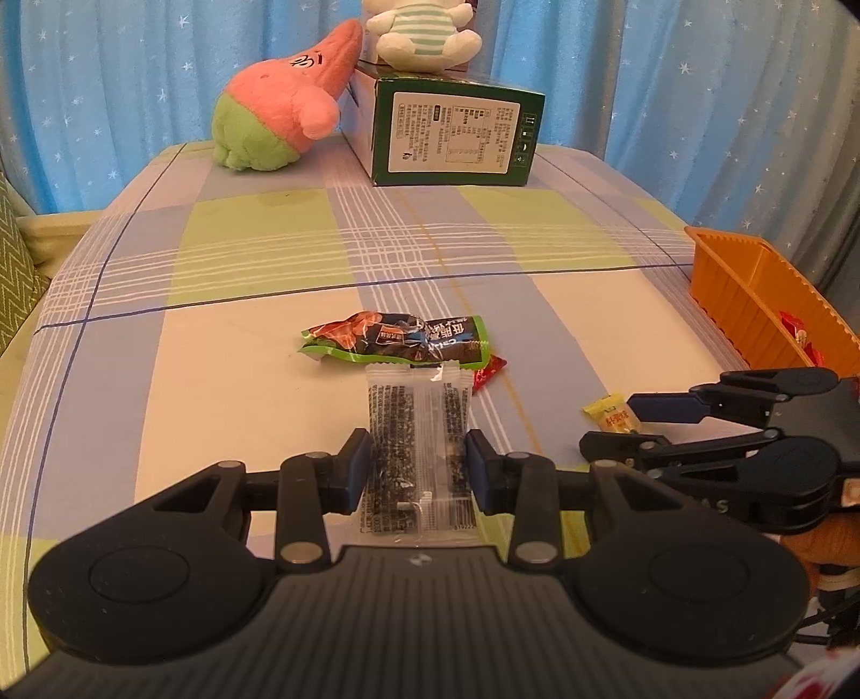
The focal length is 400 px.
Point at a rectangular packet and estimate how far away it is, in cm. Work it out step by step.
Pixel: (368, 336)
Opposite edges: (302, 334), (488, 343)
Size in the image = sqrt((488 - 302)^2 + (343 - 334)^2) = 186 px
Physical size ≈ 11.2 cm
Distance from the camera = focal length * physical size / size in the image = 400 * 11.2 / 186 = 24.1 cm
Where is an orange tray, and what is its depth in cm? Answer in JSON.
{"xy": [742, 282], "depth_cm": 26.7}
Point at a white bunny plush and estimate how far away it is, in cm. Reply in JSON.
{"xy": [419, 37], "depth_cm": 33.5}
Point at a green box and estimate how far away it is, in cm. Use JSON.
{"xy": [413, 127], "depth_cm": 38.3}
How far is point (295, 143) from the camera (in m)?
0.401
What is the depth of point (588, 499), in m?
0.087
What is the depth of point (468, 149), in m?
0.419
